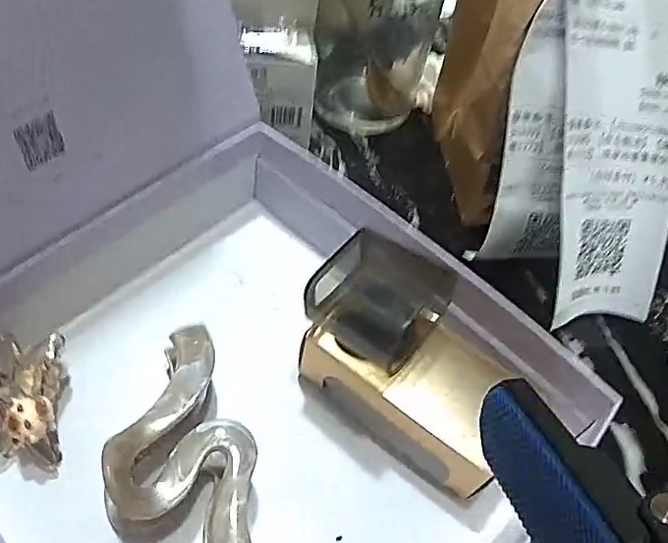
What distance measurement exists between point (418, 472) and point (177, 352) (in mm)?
119

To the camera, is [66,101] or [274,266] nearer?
[66,101]

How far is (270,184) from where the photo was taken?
31.8cm

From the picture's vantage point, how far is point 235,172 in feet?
1.001

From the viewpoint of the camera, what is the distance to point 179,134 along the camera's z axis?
0.870 ft

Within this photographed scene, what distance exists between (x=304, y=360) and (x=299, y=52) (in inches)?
6.71

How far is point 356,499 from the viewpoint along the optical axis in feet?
0.814

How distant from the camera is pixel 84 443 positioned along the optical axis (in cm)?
24.2

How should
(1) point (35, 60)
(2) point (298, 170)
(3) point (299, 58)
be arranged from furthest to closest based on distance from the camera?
1. (3) point (299, 58)
2. (2) point (298, 170)
3. (1) point (35, 60)

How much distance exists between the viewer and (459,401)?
0.786 feet

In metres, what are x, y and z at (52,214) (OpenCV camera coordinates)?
(-0.117, -0.023, 0.232)

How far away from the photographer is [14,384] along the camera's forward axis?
22.5 centimetres

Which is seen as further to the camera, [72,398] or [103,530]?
[72,398]

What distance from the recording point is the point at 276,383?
275 mm

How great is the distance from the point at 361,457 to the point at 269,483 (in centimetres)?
4.2

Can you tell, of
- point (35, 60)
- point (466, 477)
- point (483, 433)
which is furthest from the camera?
point (466, 477)

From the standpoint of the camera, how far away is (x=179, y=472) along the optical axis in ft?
0.689

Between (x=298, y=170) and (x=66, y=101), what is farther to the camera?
(x=298, y=170)

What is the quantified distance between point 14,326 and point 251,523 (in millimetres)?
136

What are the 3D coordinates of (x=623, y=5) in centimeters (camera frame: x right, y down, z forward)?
(14.6, -12.1, 24.8)

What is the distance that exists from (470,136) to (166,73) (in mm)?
165

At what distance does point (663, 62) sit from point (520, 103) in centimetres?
8.5

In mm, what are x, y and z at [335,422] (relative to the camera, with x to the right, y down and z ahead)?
(2, 68, 267)
